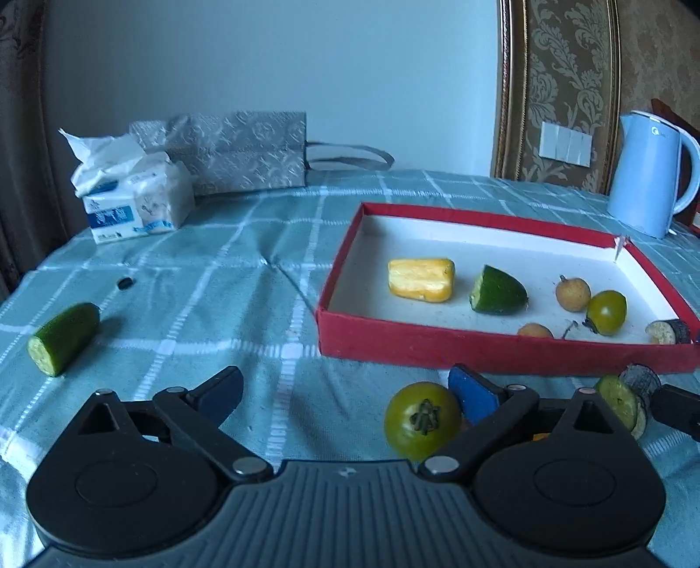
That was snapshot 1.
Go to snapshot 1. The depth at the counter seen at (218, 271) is 0.274 m.
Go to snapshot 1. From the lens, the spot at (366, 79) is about 0.623 m away.
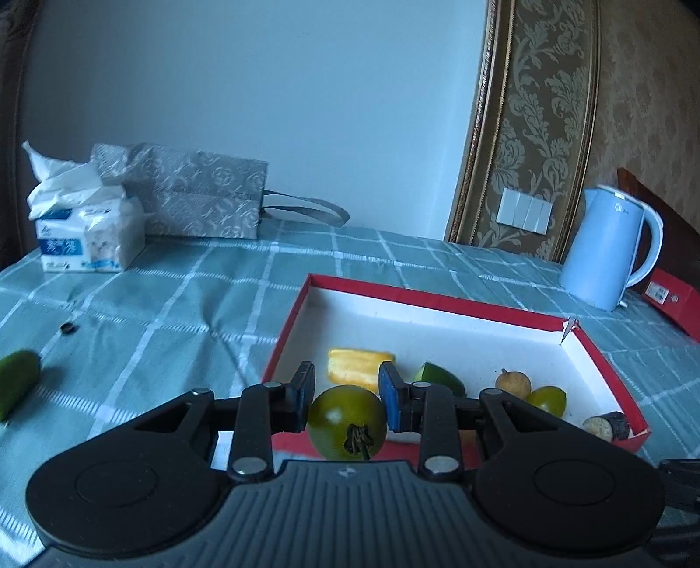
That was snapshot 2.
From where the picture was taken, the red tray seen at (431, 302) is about 0.329 m away.
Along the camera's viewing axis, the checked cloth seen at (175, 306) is 0.284 m out.
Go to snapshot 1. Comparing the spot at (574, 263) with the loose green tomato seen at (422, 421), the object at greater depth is the spot at (574, 263).
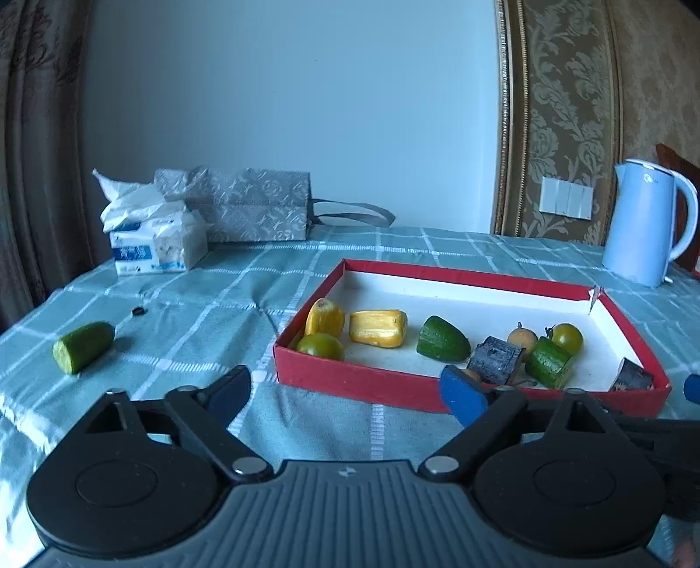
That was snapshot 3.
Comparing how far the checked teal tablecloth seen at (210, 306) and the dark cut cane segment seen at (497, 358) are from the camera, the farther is the checked teal tablecloth.
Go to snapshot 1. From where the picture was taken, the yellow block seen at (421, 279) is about 0.224 m away.
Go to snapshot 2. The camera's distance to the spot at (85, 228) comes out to 0.278 m.
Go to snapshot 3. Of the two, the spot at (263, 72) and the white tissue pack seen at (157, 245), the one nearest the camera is the white tissue pack seen at (157, 245).
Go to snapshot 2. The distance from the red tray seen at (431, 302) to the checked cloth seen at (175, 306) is 0.255 m.
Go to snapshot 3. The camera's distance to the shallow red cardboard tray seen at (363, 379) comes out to 0.203 m.
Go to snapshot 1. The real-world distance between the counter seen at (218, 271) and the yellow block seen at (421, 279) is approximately 0.172 m.
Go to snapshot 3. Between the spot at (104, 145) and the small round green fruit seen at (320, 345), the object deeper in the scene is the spot at (104, 145).
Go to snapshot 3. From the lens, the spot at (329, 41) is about 0.636 m away.
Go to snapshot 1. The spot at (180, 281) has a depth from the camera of 0.261 m.
